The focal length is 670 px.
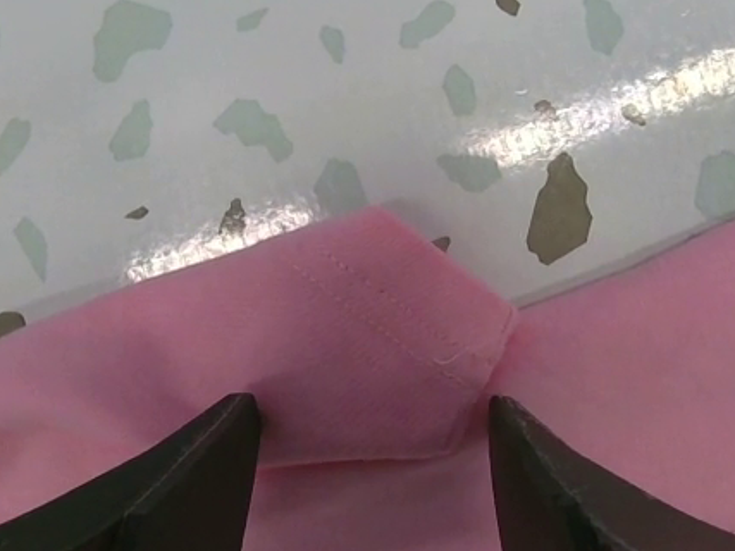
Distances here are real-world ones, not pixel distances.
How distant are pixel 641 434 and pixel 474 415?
4.2 cm

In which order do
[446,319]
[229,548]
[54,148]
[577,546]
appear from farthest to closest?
1. [54,148]
2. [446,319]
3. [229,548]
4. [577,546]

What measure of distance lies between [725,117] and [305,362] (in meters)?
0.109

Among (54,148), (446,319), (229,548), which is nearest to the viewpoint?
(229,548)

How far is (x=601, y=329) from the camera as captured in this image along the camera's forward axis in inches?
6.05

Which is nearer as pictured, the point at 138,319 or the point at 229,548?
the point at 229,548

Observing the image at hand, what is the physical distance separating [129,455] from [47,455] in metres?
0.021

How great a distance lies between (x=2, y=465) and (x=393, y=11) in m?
0.140

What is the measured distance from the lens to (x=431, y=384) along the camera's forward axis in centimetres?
14.4

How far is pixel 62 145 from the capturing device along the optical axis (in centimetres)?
16.5

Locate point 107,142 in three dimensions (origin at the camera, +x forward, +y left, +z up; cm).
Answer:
(16.4, 6.2, 3.2)

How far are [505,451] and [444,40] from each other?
92 millimetres

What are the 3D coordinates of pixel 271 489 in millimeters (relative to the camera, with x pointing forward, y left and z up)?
(169, 24, -54)

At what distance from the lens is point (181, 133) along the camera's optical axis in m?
0.162

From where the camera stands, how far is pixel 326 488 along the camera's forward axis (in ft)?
0.547

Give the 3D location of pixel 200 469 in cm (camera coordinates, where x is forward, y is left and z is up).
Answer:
(10.4, 2.6, -3.0)

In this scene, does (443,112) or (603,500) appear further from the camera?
(443,112)

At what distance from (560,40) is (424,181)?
1.73 inches

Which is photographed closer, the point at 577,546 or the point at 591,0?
the point at 577,546

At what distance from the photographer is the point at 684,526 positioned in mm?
77

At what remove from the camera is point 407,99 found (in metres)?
0.155

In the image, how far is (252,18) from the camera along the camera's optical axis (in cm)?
15.7

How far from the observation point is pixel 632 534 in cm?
7.3
